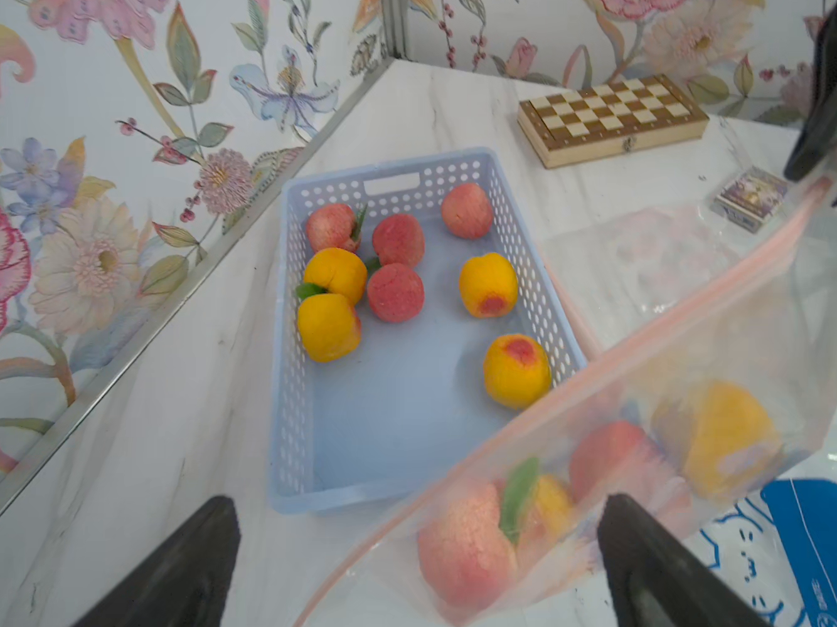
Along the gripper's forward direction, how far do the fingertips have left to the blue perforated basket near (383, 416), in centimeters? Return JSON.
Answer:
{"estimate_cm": 24.3}
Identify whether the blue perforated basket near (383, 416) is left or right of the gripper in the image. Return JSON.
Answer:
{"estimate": "left"}
